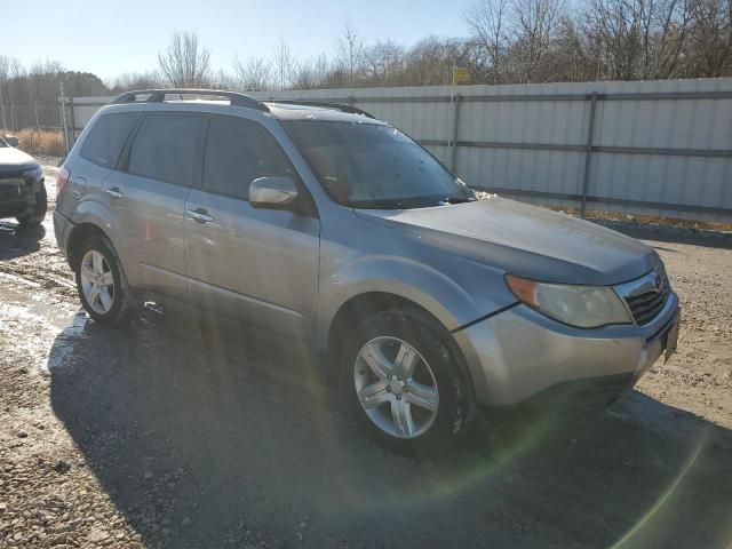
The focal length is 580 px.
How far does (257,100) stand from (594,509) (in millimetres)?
3198

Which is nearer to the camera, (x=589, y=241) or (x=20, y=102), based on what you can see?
(x=589, y=241)

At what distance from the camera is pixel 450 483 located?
2.87 meters

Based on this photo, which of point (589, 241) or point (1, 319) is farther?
point (1, 319)

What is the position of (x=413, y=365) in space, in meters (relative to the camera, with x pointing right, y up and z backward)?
(0.24, -0.47, -2.98)

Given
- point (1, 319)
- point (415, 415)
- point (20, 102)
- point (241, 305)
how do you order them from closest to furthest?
point (415, 415)
point (241, 305)
point (1, 319)
point (20, 102)

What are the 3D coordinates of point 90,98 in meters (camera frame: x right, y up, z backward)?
(-9.80, 6.25, -20.78)

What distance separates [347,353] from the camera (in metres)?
3.19

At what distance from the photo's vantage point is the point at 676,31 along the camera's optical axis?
18531mm

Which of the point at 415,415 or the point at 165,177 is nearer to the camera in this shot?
the point at 415,415

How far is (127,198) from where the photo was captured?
438cm

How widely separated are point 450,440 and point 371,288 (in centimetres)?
86

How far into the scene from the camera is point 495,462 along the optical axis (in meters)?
3.06

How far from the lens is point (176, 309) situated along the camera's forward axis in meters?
4.29

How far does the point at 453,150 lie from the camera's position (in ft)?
42.1

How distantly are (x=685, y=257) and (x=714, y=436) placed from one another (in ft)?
17.8

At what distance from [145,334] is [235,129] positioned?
75.9 inches

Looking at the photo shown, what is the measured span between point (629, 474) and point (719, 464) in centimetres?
52

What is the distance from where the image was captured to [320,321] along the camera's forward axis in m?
3.31

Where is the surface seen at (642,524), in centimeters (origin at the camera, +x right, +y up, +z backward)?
(122, -111, -258)

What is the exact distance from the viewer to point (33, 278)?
6.30 meters

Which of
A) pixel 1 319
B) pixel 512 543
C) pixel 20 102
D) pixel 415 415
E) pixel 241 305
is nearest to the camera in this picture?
pixel 512 543

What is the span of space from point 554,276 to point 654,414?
5.14ft
